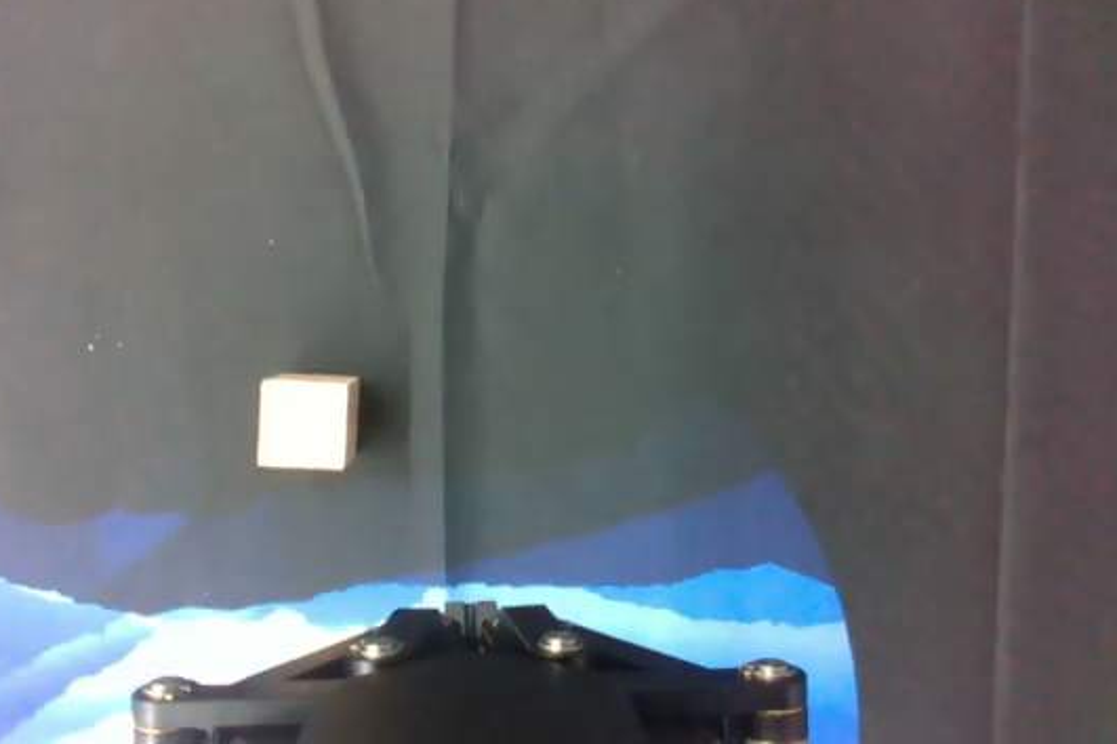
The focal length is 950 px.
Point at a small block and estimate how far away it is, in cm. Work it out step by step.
Location: (306, 400)
Endpoints: (260, 419), (357, 424)
Size in pixels = √((357 - 260)² + (424 - 419)²) = 97 px
Real size ≈ 3.3 cm
Distance = focal length × real size / size in pixels = 950 × 3.3 / 97 = 32.3 cm
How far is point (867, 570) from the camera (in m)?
0.351
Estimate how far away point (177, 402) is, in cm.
35.5
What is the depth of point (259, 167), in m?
0.348
